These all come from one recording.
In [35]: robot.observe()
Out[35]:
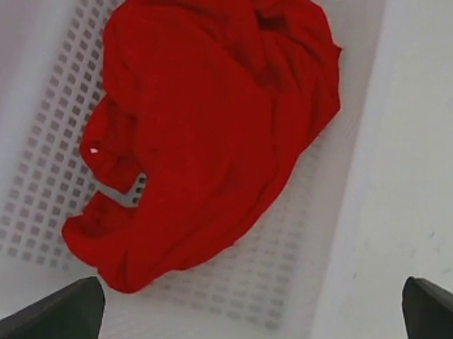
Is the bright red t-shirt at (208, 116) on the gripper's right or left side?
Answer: left
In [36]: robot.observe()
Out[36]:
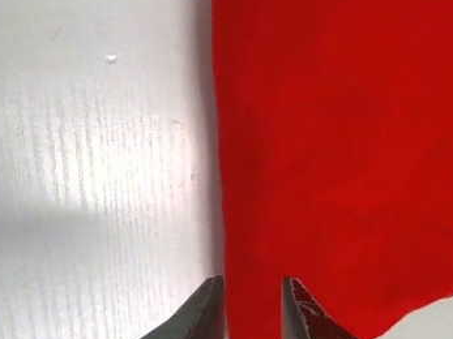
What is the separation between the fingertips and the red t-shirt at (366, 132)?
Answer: 4.3 inches
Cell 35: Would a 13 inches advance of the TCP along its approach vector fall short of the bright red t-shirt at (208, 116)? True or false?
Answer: false
